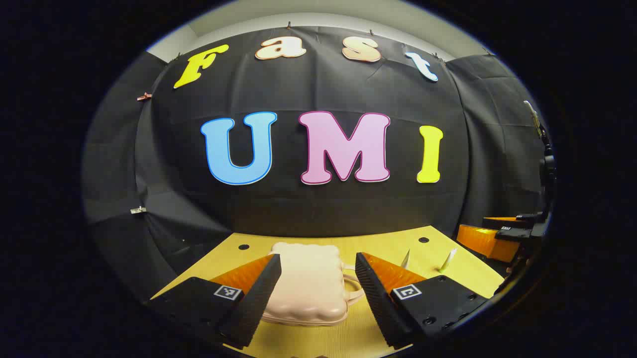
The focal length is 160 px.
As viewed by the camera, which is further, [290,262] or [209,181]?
[209,181]

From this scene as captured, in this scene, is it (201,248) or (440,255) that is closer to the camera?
(440,255)

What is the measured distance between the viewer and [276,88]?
514 millimetres

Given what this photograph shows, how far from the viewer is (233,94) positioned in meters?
0.504

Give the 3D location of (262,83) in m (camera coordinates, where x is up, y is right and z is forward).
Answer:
(0.447, -0.225, 0.505)

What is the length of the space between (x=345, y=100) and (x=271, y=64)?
1.214 feet

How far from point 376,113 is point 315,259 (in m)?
0.613

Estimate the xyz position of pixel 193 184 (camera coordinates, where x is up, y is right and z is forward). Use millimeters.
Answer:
(-18, -575, 574)

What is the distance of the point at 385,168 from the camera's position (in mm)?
592

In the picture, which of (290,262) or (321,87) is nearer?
(290,262)

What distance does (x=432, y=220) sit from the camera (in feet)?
2.160

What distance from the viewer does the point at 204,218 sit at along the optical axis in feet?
2.079

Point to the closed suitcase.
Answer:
[309,286]

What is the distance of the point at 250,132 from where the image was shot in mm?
542

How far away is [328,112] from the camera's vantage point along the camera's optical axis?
0.540 m

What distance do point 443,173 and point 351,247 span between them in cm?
58.6

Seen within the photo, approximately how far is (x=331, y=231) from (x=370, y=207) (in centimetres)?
21.0

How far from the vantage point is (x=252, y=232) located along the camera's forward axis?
682mm
